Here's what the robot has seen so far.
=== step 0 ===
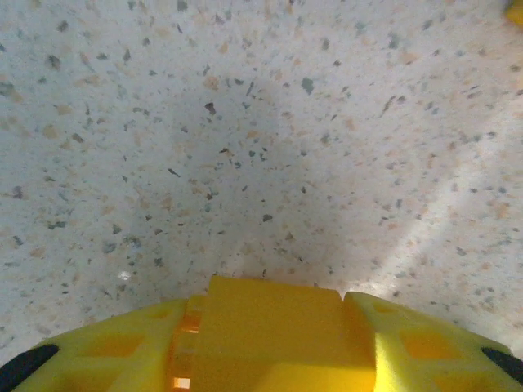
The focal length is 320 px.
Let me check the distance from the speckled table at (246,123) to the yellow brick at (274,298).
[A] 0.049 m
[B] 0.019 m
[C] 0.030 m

[A]

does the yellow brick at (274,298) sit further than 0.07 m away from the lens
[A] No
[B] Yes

[B]

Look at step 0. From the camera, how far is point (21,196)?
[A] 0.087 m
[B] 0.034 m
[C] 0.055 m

[A]

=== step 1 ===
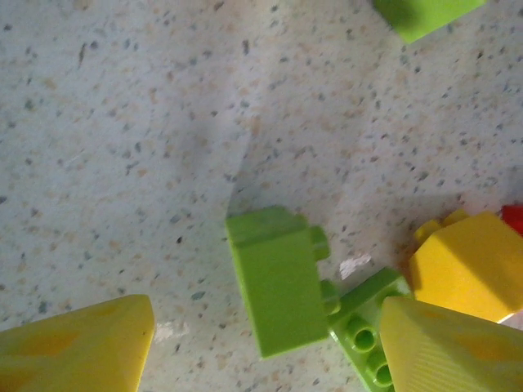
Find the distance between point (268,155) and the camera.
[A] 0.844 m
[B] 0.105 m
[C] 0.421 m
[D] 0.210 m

[B]

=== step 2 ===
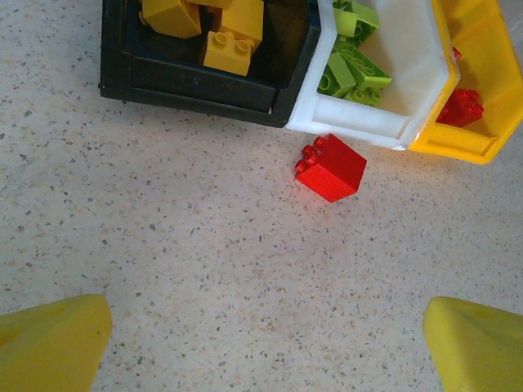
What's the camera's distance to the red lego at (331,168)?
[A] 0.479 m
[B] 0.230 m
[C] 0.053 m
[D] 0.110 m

[B]

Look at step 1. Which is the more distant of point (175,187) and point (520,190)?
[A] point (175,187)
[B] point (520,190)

[B]

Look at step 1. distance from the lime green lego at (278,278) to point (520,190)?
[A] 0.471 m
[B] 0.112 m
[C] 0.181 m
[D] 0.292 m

[B]

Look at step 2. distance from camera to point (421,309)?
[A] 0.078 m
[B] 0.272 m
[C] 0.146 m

[B]

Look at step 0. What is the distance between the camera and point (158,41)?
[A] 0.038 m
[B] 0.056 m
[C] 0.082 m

[C]

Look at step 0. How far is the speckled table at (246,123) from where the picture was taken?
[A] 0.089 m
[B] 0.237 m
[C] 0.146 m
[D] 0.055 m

[A]

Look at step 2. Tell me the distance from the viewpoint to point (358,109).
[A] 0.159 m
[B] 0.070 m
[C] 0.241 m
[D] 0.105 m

[C]

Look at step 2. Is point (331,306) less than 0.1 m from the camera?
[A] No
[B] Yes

[A]

